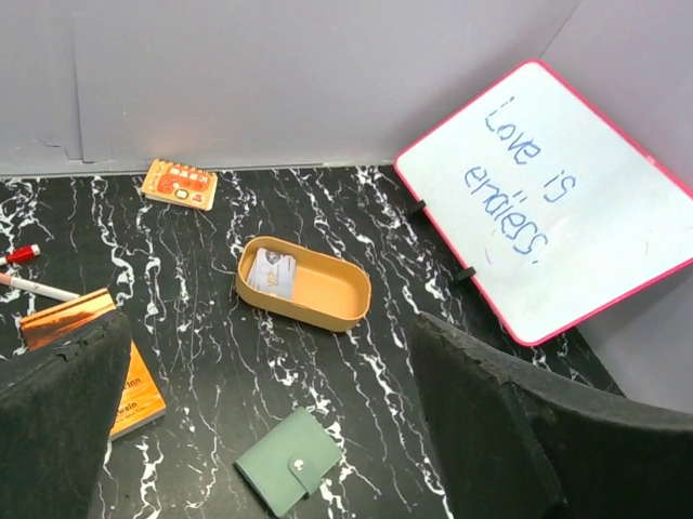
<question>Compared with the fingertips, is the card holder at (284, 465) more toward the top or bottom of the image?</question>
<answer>Bottom.</answer>
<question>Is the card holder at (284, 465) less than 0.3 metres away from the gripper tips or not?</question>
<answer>No.</answer>
